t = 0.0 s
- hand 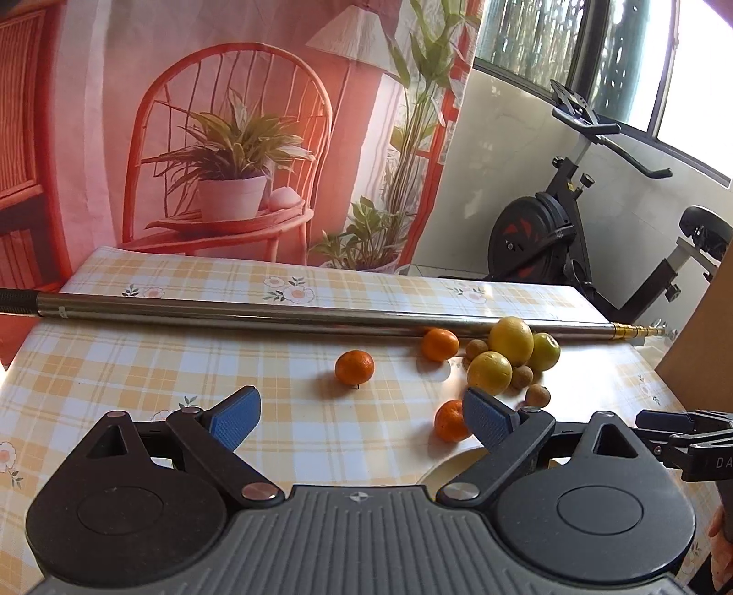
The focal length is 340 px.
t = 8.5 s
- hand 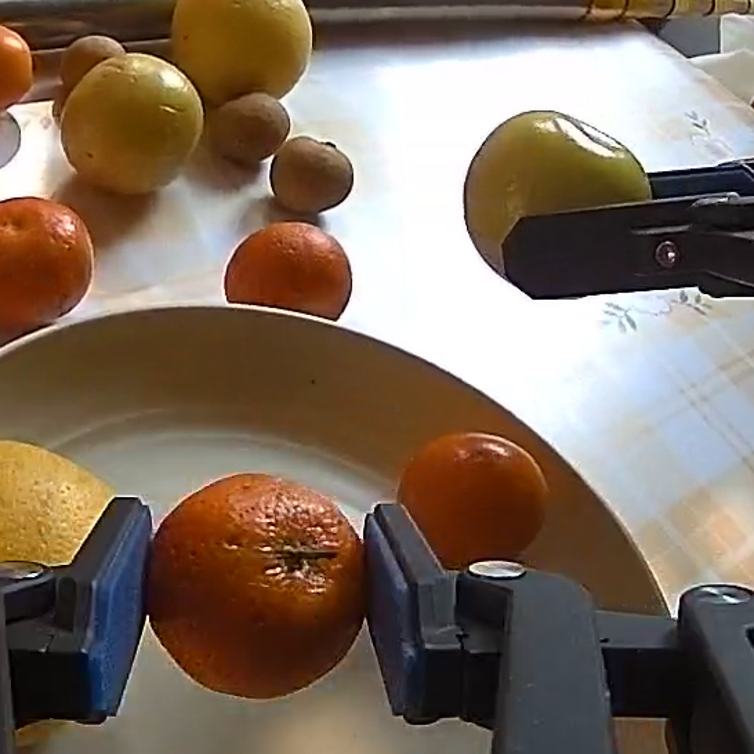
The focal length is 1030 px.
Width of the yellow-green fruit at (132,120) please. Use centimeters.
Approximately 4.8 centimeters
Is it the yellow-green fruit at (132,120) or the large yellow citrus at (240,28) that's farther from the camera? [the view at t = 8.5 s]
The large yellow citrus
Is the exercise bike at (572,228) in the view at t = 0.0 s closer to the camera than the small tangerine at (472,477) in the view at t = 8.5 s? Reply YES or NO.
NO
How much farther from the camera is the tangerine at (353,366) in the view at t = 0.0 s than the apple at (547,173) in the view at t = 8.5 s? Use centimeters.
7.6 centimeters
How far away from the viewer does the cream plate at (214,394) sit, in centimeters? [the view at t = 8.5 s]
Approximately 27.3 centimeters
